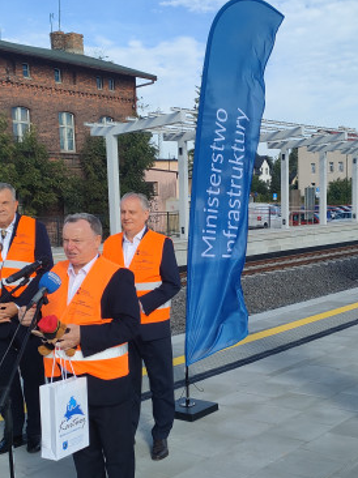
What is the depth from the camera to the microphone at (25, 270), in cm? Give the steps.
Edges: (5, 284), (49, 262)
Physical size across the view ≈ 24.7 cm
Size in the image = √((49 − 5)² + (284 − 262)²) = 49 px
Focal length ≈ 660 px
Distance from the camera = focal length × physical size ÷ size in the image = 660 × 24.7 ÷ 49 = 332.7 cm
